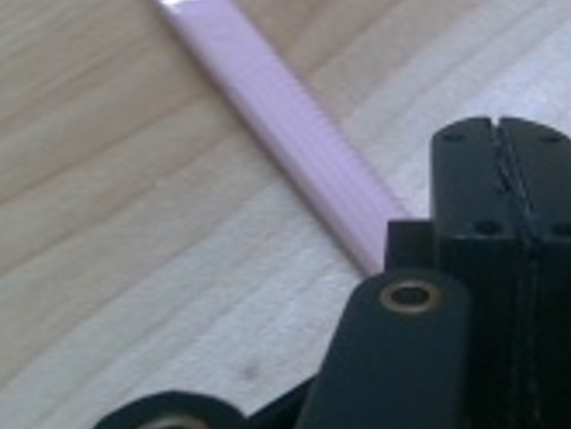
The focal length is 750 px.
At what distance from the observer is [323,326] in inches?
5.22

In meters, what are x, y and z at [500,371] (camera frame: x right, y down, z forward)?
(0.024, 0.017, 0.081)

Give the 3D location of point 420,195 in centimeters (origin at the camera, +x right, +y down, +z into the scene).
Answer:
(2.5, -0.4, 13.9)

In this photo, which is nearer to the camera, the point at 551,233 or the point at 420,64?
the point at 551,233

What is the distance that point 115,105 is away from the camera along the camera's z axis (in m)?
0.15

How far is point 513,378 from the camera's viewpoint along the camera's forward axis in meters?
0.08

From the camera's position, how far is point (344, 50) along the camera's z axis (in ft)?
0.50

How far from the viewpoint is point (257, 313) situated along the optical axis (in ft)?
0.44

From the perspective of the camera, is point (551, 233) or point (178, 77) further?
point (178, 77)

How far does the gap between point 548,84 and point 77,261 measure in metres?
0.09

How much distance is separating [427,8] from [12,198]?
0.286 feet

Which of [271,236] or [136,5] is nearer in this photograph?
[271,236]

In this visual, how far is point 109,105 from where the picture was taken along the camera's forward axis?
154mm

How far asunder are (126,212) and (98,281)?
13mm

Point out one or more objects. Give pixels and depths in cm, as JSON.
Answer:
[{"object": "toothbrush", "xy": [233, 74], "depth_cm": 15.1}]

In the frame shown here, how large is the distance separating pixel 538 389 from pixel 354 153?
0.07 m

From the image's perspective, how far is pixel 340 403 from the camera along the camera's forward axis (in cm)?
6.2

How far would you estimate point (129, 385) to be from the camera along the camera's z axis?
0.440 feet
